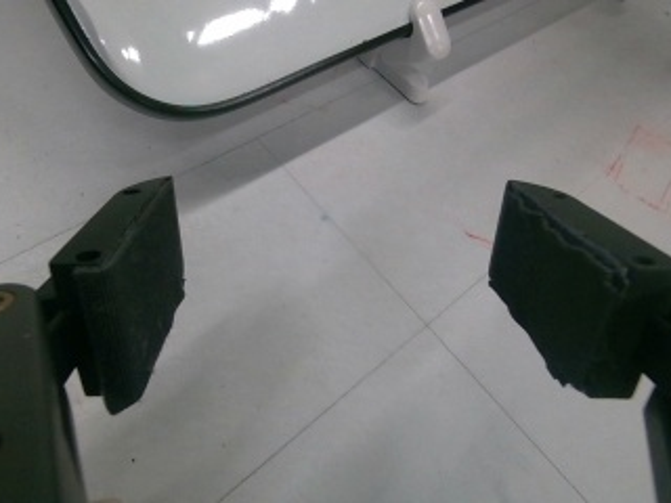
- nearest to cam (the faint red square at (648,166)|the point at (187,342)): The point at (187,342).
- straight-line distance the point at (15,430) to the small white clip at (428,26): 6.8in.
- proximity winner the small white clip at (428,26) vs the point at (15,430): The point at (15,430).
- range to the point at (430,367): 5.5in.
- the point at (68,225) camera distance: 5.5in.
- the point at (284,195) z-depth: 6.4in.
- the point at (558,422) camera distance: 5.5in.
- camera-to-point at (22,40) distance: 6.9in.
